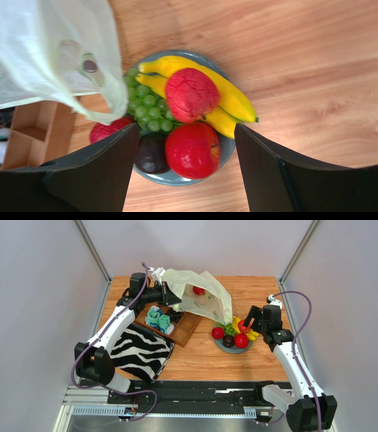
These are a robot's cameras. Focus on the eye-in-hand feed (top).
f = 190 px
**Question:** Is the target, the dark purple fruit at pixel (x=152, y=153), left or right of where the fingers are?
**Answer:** Left.

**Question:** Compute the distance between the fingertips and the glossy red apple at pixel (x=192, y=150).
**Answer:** 3.6 inches.

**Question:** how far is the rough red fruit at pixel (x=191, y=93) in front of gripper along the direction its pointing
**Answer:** 2.6 inches.

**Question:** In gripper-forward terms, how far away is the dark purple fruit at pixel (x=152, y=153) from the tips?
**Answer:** 1.4 inches.

